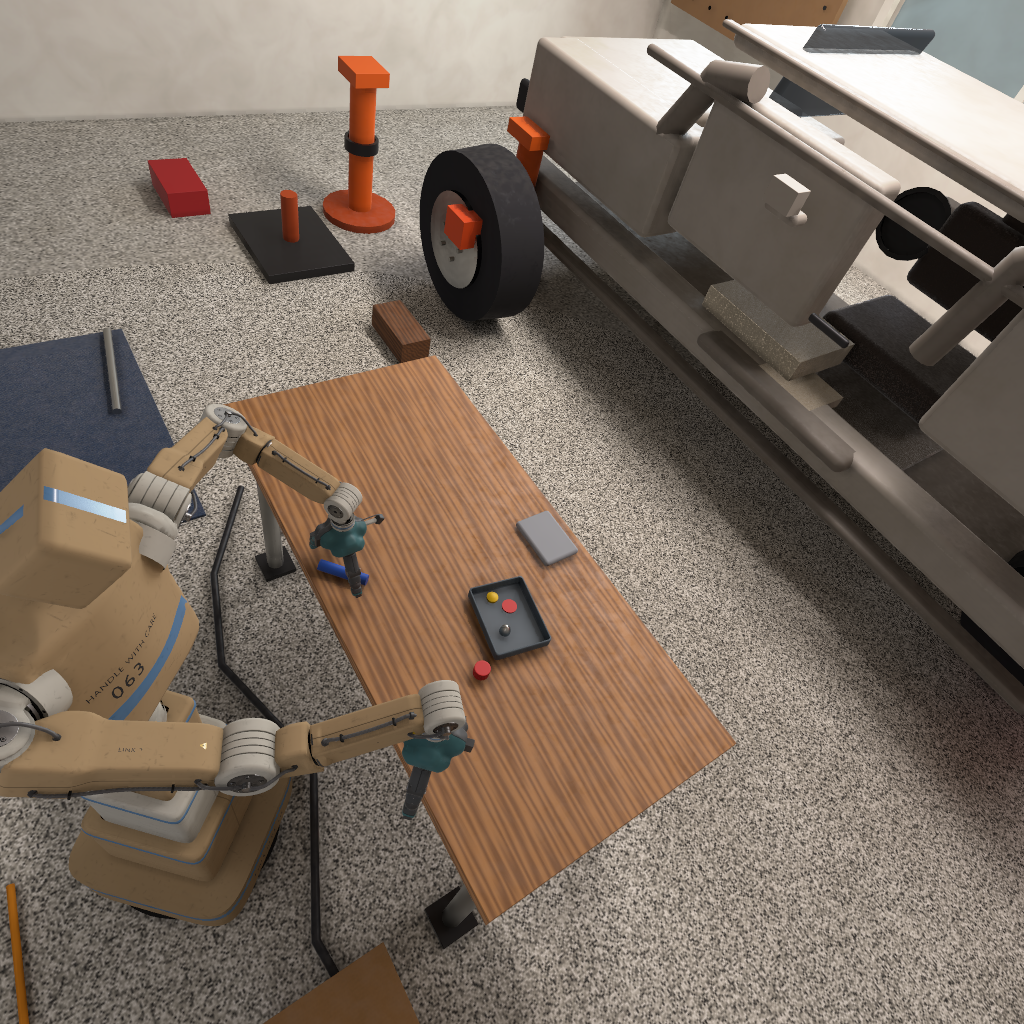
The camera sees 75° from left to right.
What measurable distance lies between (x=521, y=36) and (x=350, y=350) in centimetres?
416.9

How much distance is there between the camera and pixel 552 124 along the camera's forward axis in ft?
12.672

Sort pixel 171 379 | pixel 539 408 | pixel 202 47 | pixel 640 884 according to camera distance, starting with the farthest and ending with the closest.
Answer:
pixel 202 47 → pixel 539 408 → pixel 171 379 → pixel 640 884

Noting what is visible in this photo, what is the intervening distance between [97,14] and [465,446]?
14.671 ft

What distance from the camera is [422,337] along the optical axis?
378.5 cm

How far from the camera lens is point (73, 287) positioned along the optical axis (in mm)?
3657

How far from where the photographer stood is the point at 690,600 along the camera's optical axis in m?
3.193

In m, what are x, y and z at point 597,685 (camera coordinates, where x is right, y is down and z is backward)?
(0.235, 0.476, -1.831)

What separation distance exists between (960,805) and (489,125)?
615.7 centimetres

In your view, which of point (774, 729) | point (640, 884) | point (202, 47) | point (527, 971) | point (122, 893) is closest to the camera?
point (122, 893)

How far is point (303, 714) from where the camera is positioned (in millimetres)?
2490

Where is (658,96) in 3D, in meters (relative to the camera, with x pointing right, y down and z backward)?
(0.776, -2.201, -3.536)

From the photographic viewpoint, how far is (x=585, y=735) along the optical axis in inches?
68.30

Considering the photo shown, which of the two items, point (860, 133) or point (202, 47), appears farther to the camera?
point (860, 133)

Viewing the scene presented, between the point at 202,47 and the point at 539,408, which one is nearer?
the point at 539,408

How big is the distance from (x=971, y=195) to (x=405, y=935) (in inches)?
236.06

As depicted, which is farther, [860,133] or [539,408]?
[860,133]

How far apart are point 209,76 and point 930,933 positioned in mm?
6599

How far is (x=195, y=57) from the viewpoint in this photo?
15.831 feet

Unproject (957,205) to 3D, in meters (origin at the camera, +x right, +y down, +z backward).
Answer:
(2.365, -1.627, -3.543)

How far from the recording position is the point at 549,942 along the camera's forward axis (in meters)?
2.197

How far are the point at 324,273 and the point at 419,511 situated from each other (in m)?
2.718

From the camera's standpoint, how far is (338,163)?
509.9 centimetres
